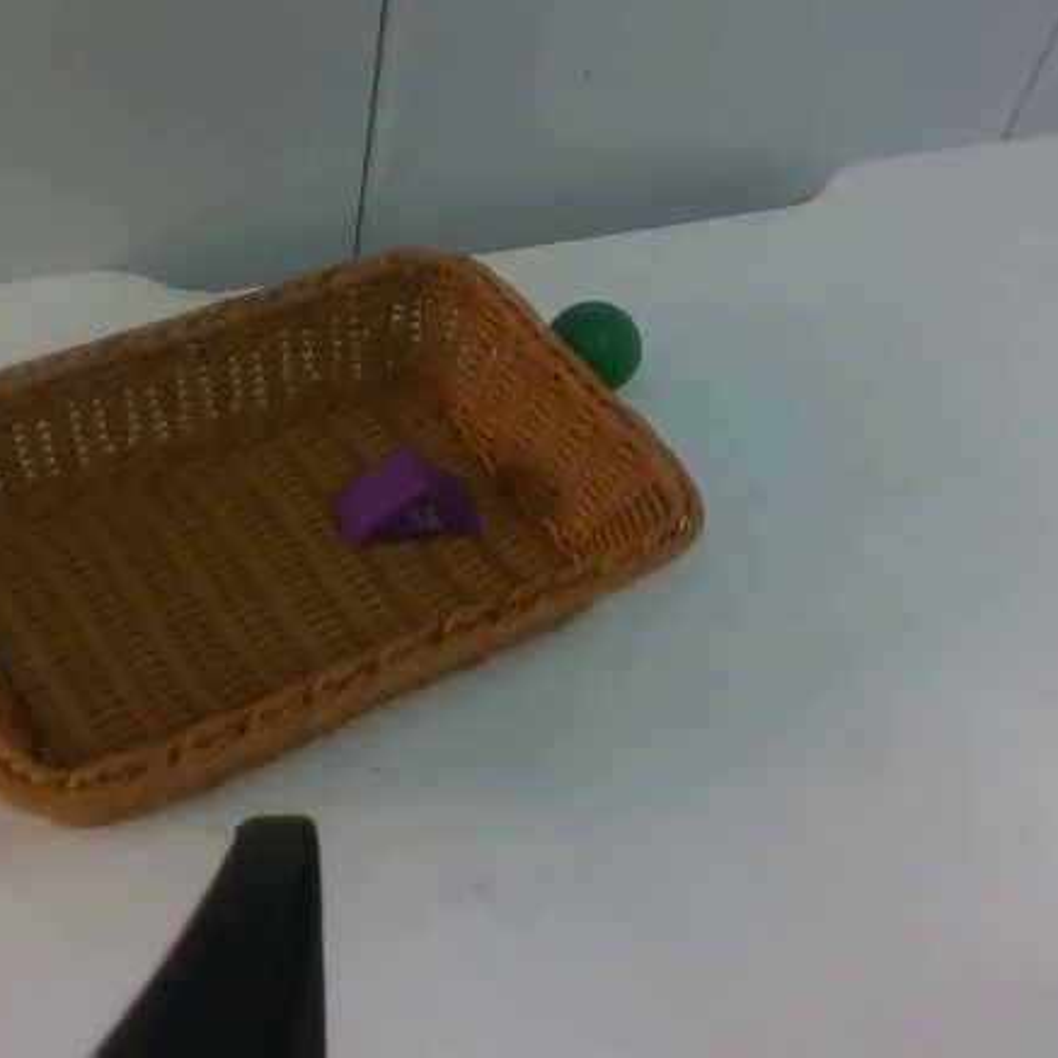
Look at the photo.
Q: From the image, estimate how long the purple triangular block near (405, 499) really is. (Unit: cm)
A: 5.7 cm
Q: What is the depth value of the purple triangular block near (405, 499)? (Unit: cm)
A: 61.0 cm
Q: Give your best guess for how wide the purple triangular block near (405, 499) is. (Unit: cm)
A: 3.8 cm
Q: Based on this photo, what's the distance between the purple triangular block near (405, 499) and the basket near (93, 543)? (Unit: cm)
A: 13.0 cm
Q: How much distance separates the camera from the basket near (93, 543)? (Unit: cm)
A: 61.4 cm
